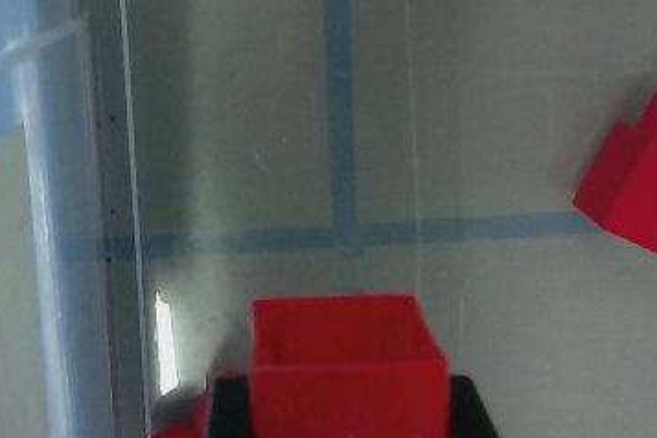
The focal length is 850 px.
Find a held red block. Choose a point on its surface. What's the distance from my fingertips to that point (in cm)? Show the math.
Where the fingertips would meet: pixel (341, 426), depth: about 16.0 cm
Held red block: pixel (350, 422), depth: about 12.9 cm
Forward = object depth - fingertip depth = 12.9 - 16.0 = -3.1 cm
Right of the fingertips: about -0.1 cm
Down from the fingertips: about -1.2 cm
Straight-line distance = sqrt(forward^2 + right^2 + down^2) = sqrt((-3.1)^2 + (-0.1)^2 + (-1.2)^2) = 3.3 cm
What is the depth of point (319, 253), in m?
0.327
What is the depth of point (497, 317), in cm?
33.7
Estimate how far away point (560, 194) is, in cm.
32.6
